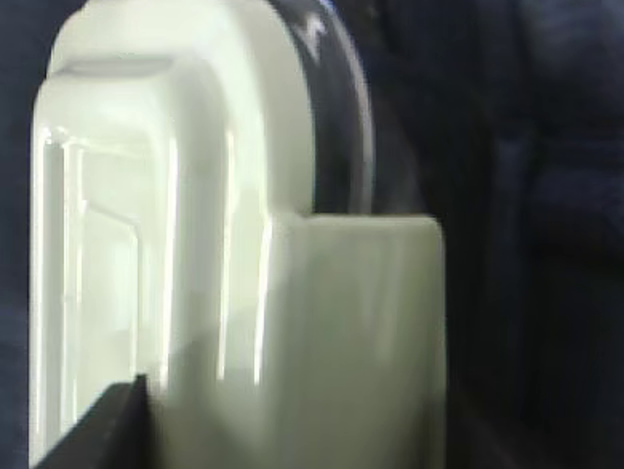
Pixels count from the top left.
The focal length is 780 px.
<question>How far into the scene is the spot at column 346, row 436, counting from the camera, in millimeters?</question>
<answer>94 millimeters.</answer>
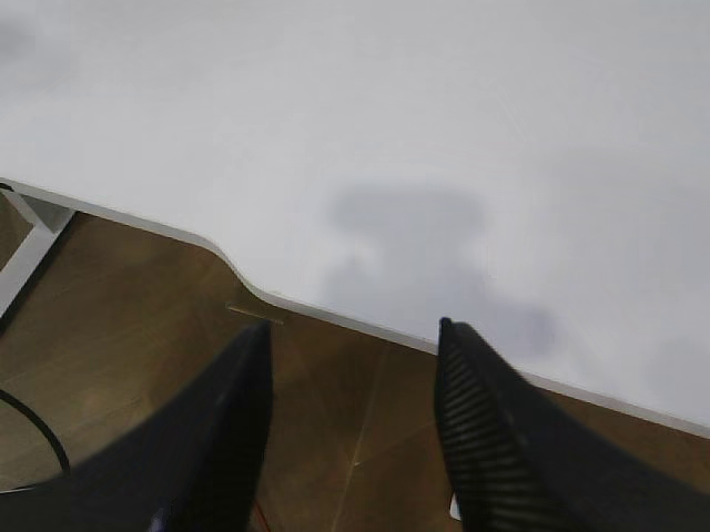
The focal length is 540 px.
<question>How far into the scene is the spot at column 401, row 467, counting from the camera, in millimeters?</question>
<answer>1198 millimeters.</answer>
